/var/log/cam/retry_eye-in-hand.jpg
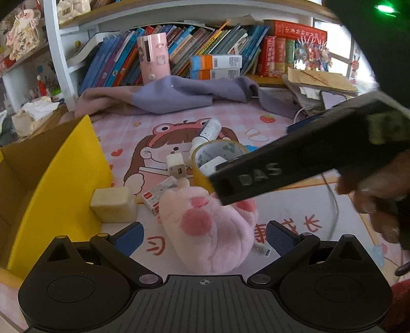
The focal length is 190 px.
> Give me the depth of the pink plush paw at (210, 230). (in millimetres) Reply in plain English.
138 millimeters or so.
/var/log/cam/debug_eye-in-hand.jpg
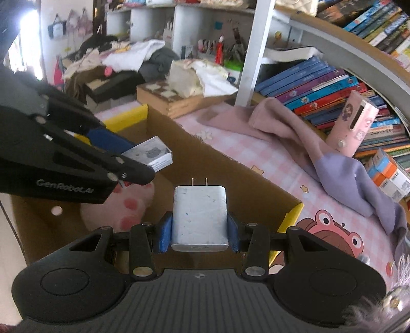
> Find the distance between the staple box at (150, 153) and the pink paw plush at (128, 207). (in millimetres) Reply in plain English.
They're about 71 millimeters apart.
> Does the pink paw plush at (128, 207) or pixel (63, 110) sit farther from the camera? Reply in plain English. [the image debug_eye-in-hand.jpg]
The pink paw plush at (128, 207) is farther.
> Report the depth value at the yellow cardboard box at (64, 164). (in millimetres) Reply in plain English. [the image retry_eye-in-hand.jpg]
161 millimeters or so.
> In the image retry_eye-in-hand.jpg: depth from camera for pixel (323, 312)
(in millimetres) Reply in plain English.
I'd estimate 38 millimeters.
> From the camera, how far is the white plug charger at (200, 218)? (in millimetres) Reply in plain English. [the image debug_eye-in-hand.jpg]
The depth is 129 millimeters.
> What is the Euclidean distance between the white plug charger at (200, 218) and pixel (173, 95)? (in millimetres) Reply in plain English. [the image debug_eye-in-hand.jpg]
Looks like 377 millimeters.
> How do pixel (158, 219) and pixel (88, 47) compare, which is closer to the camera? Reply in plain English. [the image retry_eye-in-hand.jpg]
Pixel (158, 219) is in front.
